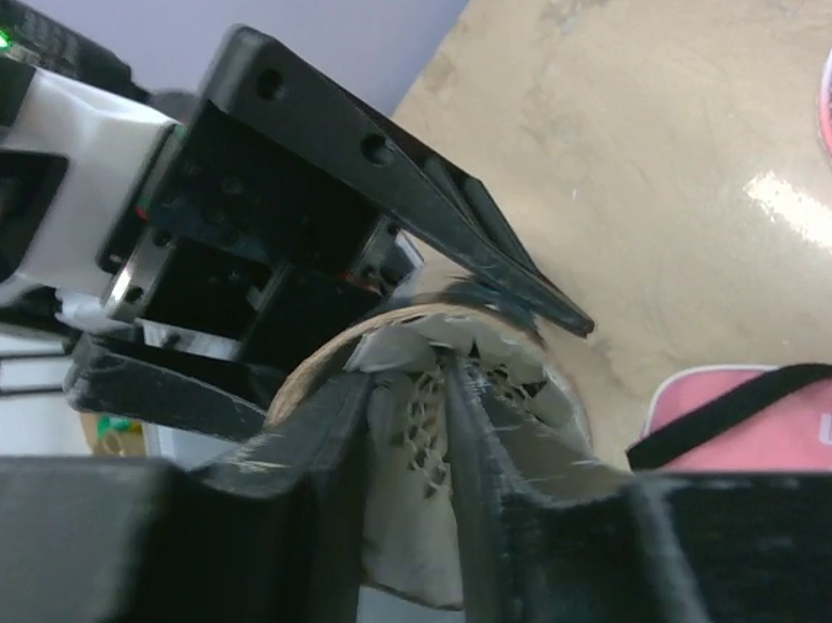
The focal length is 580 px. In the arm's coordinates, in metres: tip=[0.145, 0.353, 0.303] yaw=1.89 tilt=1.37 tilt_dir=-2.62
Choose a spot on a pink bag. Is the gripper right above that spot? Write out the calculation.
Pink bag: at (794, 417)
Going straight down, the gripper lands at: (755, 461)
Gap right in the picture ≈ 0.035 m
Gap up in the picture ≈ 0.016 m
Picture right, in the arm's axes = (cos(yaw), sin(yaw)) = (cos(1.89), sin(1.89)) = (-0.314, 0.949)
Picture up, in the arm's axes = (-sin(yaw), cos(yaw)) = (-0.949, -0.314)
Move = gap right × picture right + gap up × picture up = 0.035 × (-0.314, 0.949) + 0.016 × (-0.949, -0.314) = (-0.026, 0.028) m
New position = tip + move = (0.145, 0.353) + (-0.026, 0.028) = (0.119, 0.381) m
Length of the move = √((-0.026)² + 0.028²) = 0.038 m
Lined up (within 0.02 m)? 0.038 ≥ 0.02, so no
